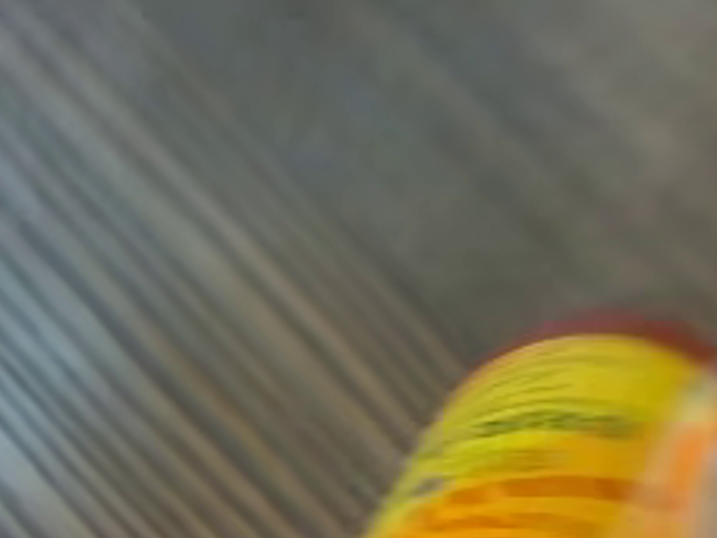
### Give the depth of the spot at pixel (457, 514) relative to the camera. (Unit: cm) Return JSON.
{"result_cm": 10.1}

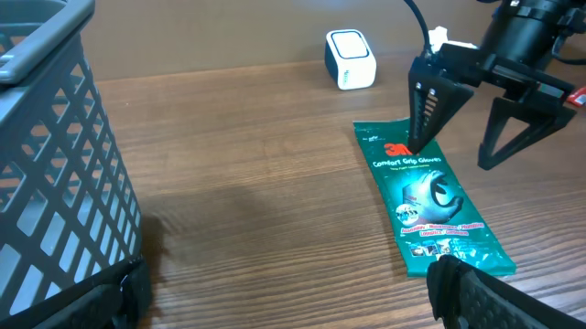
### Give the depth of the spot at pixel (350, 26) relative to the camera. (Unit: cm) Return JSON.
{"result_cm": 72.1}

